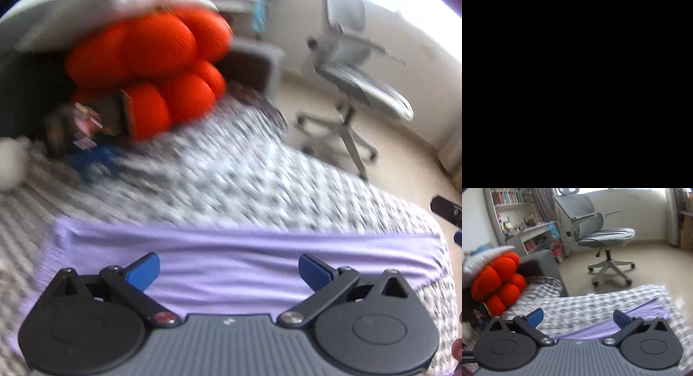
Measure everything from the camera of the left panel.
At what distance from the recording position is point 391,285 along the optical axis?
0.076 m

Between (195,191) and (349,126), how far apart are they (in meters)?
1.119

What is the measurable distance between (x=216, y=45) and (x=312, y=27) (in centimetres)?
176.8

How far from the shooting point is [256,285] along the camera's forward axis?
229 mm

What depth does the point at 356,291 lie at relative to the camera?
8.3 cm

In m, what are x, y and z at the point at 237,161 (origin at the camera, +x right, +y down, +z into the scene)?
(0.014, -0.067, 0.349)

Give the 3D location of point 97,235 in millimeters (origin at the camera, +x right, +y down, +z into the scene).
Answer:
(-179, 44, 254)

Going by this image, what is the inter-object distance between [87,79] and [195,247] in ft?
1.153

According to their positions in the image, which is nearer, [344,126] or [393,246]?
[393,246]

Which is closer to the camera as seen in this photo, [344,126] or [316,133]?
[344,126]

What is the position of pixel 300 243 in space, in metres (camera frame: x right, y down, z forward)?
(0.092, 0.054, 0.264)

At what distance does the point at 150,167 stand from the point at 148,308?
297 mm

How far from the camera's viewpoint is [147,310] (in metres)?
0.065

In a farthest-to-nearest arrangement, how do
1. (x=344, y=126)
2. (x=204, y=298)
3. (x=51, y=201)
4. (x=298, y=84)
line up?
(x=298, y=84) → (x=344, y=126) → (x=51, y=201) → (x=204, y=298)

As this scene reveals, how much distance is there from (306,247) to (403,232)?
231 millimetres

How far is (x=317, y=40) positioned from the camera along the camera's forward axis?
0.659 meters

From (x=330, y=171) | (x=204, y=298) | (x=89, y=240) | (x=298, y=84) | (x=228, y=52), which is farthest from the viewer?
(x=298, y=84)

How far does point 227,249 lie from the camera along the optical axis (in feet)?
0.822

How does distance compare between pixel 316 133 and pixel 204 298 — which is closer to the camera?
pixel 204 298

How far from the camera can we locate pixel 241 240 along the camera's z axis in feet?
0.843

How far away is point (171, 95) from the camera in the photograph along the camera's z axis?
35.7cm

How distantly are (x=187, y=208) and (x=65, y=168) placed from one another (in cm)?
25.8

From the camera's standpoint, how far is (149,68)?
0.298 metres
